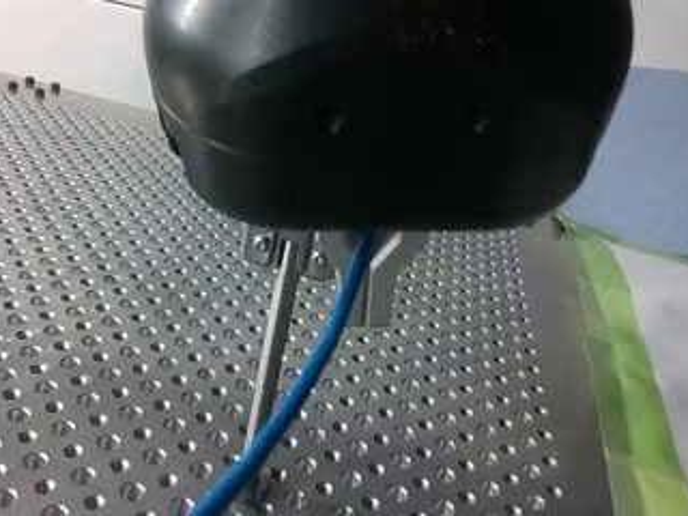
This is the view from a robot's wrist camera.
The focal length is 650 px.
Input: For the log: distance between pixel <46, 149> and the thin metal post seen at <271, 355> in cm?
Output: 39.3 centimetres or so.
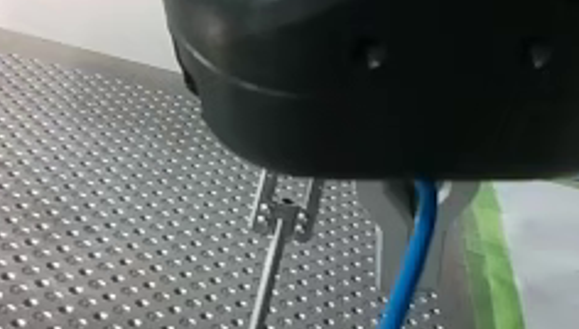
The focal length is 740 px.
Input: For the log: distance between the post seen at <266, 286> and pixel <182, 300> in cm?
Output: 10.5 centimetres or so.
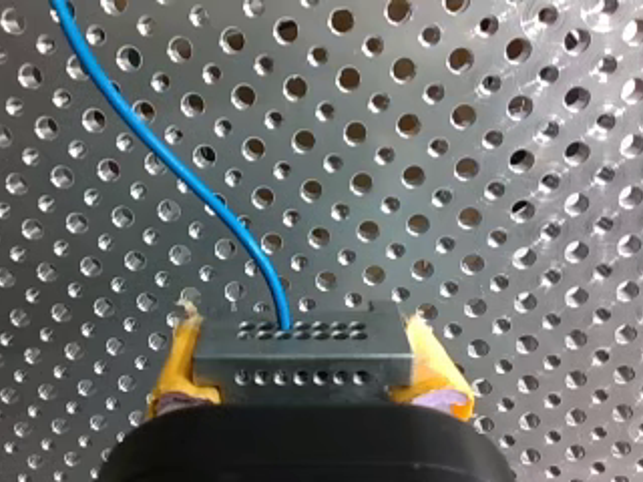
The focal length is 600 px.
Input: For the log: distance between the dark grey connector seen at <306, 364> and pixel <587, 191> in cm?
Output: 16.9 centimetres or so.
